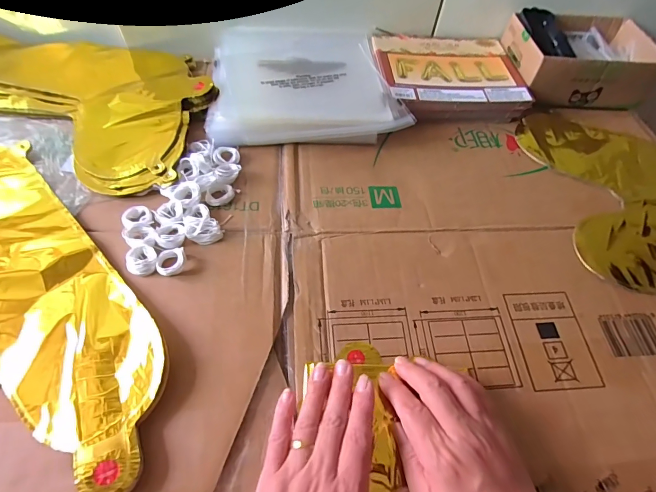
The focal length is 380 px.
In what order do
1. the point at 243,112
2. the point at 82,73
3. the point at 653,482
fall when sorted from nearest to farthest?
the point at 653,482, the point at 243,112, the point at 82,73

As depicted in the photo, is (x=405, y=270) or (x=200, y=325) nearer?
(x=200, y=325)

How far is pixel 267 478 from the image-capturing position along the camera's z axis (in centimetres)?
26.6

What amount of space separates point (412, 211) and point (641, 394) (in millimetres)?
262

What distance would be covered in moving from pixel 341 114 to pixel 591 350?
1.199 feet

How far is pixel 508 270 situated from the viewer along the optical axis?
1.266ft

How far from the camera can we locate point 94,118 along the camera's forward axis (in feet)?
1.514

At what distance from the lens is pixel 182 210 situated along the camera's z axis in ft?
1.305

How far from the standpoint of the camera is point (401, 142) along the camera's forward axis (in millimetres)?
482

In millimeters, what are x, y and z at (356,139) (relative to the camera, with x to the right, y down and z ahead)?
(35, -130, 462)

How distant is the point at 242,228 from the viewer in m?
0.398

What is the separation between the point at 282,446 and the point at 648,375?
0.329 m

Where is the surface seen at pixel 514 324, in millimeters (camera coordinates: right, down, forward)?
(175, 74, 358)

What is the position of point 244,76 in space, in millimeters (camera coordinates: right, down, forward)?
(-110, -224, 504)

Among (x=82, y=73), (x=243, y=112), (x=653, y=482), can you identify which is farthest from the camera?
(x=82, y=73)

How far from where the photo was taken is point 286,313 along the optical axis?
35.1cm

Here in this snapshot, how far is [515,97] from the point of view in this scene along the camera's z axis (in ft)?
1.686

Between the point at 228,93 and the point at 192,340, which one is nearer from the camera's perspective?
the point at 192,340

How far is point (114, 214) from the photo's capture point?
0.396m

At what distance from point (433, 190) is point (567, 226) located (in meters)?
0.149

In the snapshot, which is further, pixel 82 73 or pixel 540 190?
pixel 82 73

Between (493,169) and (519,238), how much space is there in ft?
0.358

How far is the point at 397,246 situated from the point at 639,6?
0.575m
